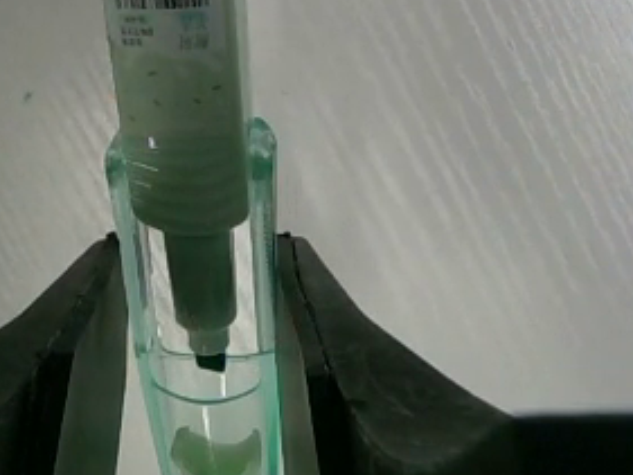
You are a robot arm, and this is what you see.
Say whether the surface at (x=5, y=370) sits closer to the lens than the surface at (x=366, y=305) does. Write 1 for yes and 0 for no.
1
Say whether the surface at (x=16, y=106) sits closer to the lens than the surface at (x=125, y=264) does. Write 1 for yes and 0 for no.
0
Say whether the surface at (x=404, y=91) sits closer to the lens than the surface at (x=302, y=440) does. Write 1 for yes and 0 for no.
0
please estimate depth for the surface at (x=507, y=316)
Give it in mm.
Looks like 214 mm.
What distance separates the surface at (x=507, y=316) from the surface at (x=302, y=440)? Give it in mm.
It's about 136 mm.
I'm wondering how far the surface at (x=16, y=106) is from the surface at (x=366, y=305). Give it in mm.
95 mm or so.
